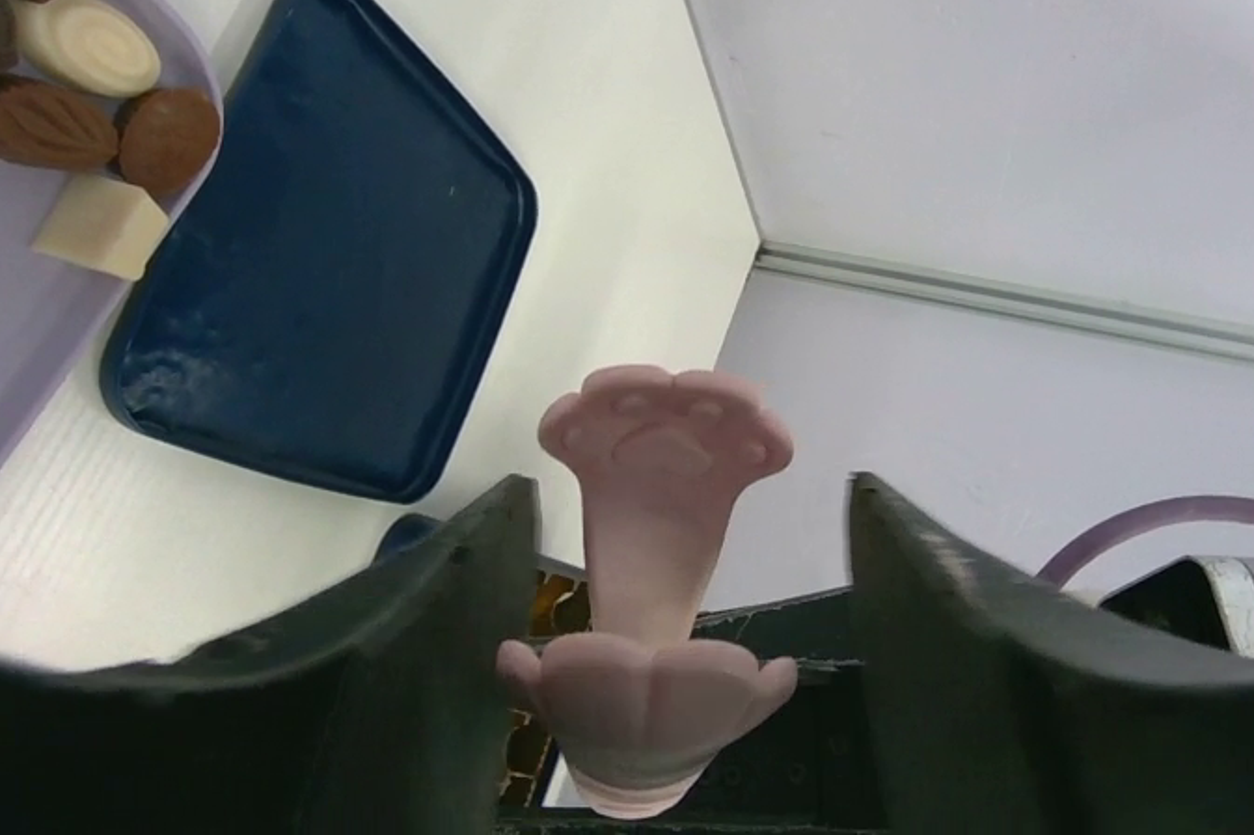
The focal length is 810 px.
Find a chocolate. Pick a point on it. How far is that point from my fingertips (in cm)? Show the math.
Where the fingertips would meet: at (688, 491), depth ≈ 14.9 cm
Chocolate: at (25, 118), depth ≈ 21.2 cm
Forward = object depth - fingertip depth = 21.2 - 14.9 = 6.3 cm
Right of the fingertips ≈ -17.7 cm
Down from the fingertips ≈ -9.1 cm
Distance = sqrt(forward^2 + right^2 + down^2) = sqrt(6.3^2 + (-17.7)^2 + (-9.1)^2) = 20.9 cm
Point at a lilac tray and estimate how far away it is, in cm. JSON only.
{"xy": [2, 308], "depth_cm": 22.9}
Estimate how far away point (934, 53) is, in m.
0.586
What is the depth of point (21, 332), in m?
0.235
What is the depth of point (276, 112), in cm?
29.6
